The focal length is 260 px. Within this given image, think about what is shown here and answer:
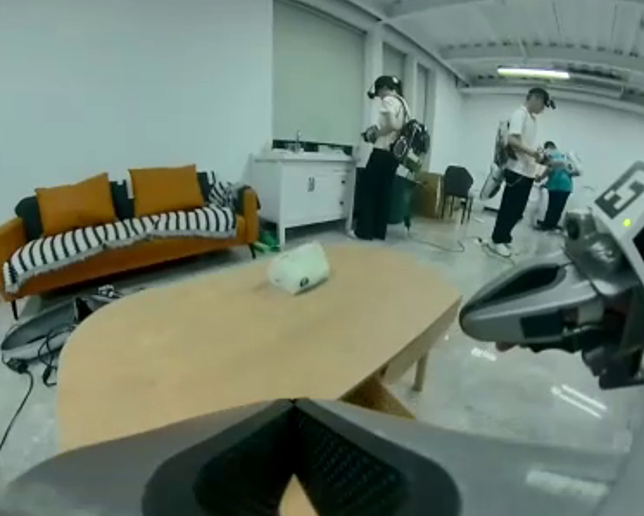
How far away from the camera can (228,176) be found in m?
2.225

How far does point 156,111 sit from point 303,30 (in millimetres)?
1817

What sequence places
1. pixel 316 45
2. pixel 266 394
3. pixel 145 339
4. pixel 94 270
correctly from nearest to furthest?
pixel 266 394
pixel 145 339
pixel 94 270
pixel 316 45

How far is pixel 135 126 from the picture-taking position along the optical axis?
62.10 inches

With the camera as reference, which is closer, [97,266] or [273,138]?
[97,266]

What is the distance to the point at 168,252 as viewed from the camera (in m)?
1.448

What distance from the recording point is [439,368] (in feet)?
3.304

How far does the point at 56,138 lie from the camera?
1205 mm

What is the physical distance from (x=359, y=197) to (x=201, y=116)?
1.652m

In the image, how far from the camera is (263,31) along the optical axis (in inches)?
77.56

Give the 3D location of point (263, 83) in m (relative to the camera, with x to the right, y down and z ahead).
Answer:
(-0.509, -1.653, 2.160)

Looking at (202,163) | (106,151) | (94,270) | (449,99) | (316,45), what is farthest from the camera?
(449,99)

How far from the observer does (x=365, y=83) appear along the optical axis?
3.125m

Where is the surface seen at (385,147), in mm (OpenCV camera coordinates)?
(569, -960, 2189)

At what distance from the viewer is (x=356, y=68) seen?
296.5cm

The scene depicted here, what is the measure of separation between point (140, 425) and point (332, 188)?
244.5 centimetres

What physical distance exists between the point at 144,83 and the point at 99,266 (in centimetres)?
144.7

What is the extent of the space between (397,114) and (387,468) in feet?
7.846

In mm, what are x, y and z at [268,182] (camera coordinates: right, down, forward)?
(-457, -670, 2199)

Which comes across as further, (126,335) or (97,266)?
(97,266)

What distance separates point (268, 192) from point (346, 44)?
7.410 ft

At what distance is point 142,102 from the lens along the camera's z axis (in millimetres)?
1552

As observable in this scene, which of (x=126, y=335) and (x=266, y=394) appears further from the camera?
(x=126, y=335)
